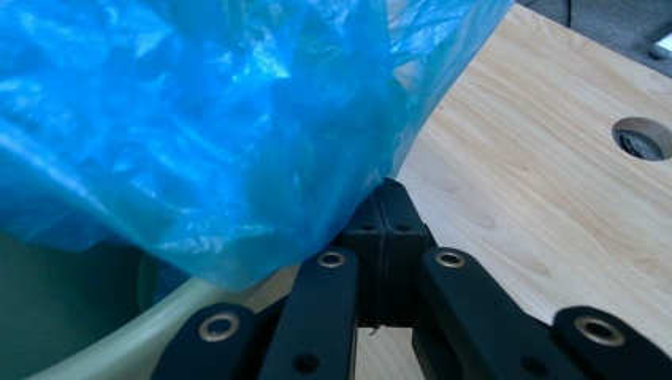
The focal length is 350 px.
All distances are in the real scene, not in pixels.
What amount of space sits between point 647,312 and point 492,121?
0.188 meters

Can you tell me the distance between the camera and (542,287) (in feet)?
0.811

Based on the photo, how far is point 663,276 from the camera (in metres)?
0.243

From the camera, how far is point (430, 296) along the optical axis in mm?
67

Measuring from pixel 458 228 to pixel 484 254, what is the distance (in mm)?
27

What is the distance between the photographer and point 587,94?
1.096 ft

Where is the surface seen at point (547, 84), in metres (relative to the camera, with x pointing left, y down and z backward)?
(-0.214, -0.106, -0.345)

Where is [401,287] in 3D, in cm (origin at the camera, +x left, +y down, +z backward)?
(-1.6, 2.3, -8.1)

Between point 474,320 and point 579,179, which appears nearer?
point 474,320

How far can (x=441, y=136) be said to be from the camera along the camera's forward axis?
0.324m

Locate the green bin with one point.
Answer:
(95, 333)

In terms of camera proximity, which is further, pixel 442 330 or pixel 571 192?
pixel 571 192

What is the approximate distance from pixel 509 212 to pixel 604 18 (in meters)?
1.487

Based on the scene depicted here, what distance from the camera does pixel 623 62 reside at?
35.1 centimetres

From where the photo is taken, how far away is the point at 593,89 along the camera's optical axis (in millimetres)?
336

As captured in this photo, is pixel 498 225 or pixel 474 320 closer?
pixel 474 320

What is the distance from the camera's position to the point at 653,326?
228 mm

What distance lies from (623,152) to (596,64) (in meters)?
0.115

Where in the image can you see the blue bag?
[197, 125]
